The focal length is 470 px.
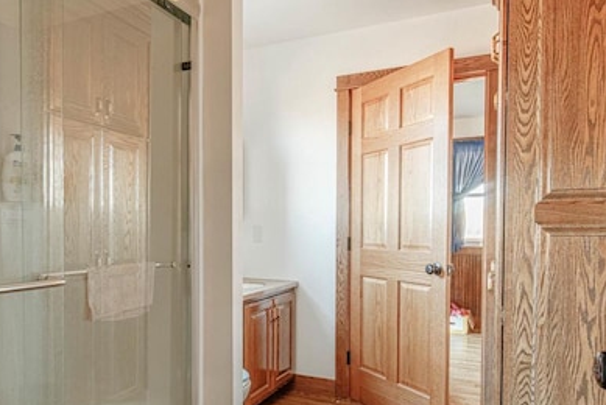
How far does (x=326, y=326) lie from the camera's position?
10.8 ft

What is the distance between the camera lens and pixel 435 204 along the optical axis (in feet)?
8.96

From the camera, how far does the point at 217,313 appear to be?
1680 mm

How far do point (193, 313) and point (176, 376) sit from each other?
0.81ft

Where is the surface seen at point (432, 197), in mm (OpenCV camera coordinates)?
(721, -21, 2749)

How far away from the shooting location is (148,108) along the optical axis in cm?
171

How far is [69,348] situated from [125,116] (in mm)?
804

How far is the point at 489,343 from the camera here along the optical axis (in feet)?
9.62

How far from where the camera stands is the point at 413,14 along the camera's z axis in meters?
3.20

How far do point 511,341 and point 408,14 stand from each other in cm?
244

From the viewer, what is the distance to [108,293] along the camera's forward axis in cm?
149

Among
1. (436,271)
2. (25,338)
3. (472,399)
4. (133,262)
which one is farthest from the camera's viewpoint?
(472,399)

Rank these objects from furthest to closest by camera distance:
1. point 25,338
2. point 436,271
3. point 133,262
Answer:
point 436,271, point 133,262, point 25,338

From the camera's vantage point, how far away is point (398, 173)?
9.78ft

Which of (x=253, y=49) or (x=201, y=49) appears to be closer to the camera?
(x=201, y=49)

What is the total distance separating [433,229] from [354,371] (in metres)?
1.13

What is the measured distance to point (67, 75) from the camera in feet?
4.75

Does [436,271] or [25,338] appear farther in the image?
[436,271]

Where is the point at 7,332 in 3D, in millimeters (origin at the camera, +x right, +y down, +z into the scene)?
(-835, 366, 1231)

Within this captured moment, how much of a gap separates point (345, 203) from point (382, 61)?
978 mm

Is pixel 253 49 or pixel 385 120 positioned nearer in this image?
pixel 385 120

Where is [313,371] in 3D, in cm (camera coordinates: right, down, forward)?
(7, 121, 329)

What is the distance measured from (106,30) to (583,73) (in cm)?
141
